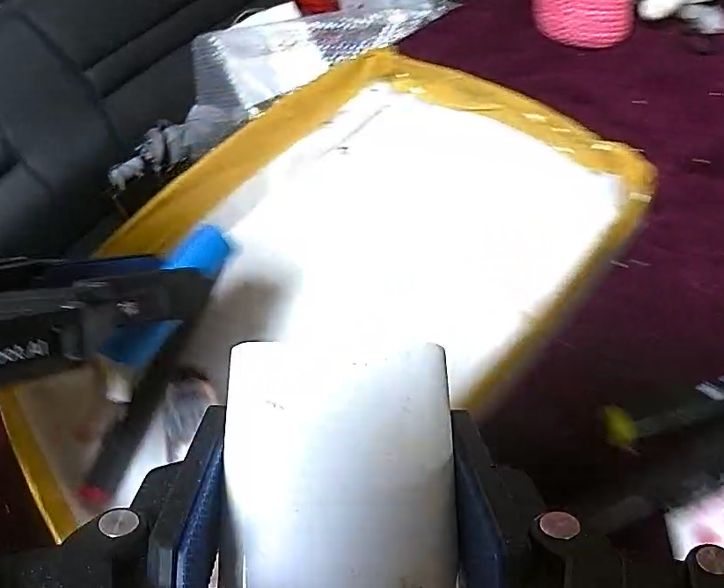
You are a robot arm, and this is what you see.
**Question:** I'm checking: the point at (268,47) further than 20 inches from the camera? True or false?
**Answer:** True

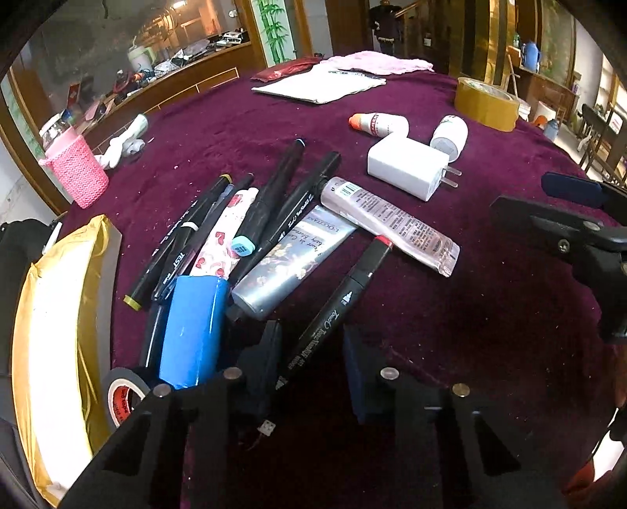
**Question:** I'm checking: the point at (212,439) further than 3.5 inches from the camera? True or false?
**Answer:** False

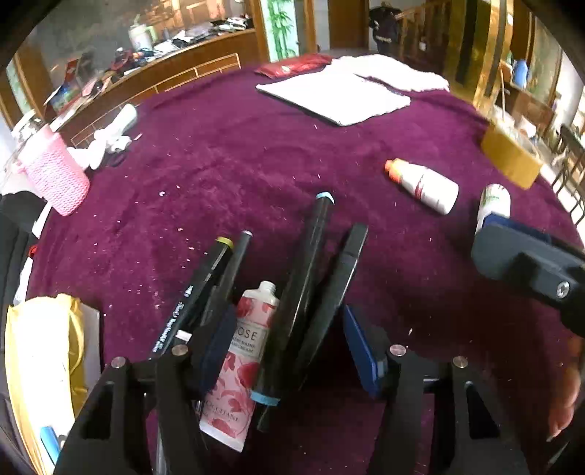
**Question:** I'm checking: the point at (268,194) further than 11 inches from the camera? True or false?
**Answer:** False

